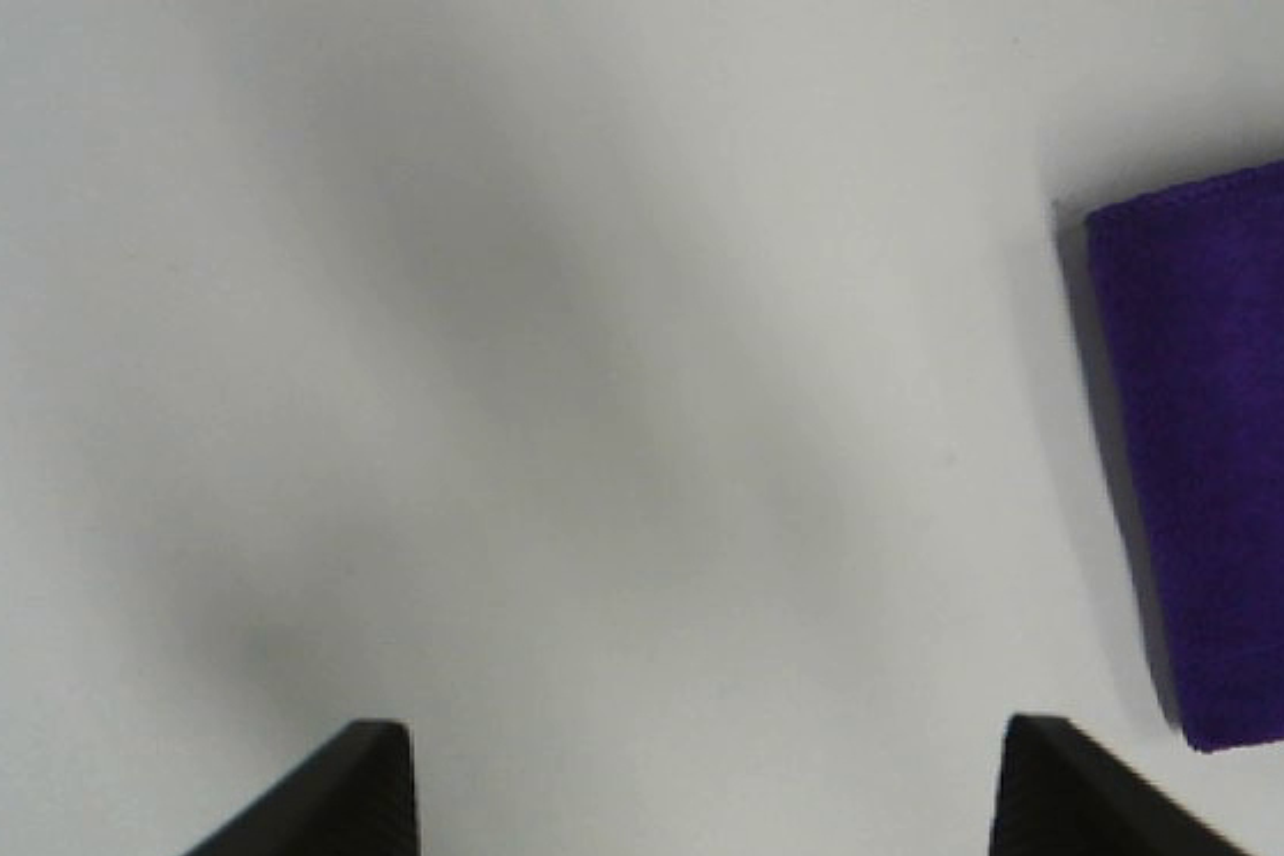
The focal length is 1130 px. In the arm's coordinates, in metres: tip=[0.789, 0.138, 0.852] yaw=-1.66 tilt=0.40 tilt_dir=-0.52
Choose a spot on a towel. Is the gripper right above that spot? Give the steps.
Towel: at (1282, 438)
Spot straight below the gripper: (591, 643)
Error right in the picture ≈ 0.159 m
Error up in the picture ≈ 0.048 m
Picture right, in the arm's axes = (cos(yaw), sin(yaw)) = (cos(-1.66), sin(-1.66)) = (-0.089, -0.996)
Picture up, in the arm's axes = (-sin(yaw), cos(yaw)) = (0.996, -0.089)
Move = error right · picture right + error up · picture up = 0.159 · (-0.089, -0.996) + 0.048 · (0.996, -0.089) = (0.034, -0.163) m
Goal = tip + move = (0.789, 0.138) + (0.034, -0.163) = (0.823, -0.025) m
Distance to move = √(0.034² + (-0.163)²) = 0.167 m
Lined up (within 0.02 m)? 0.167 ≥ 0.02, so no
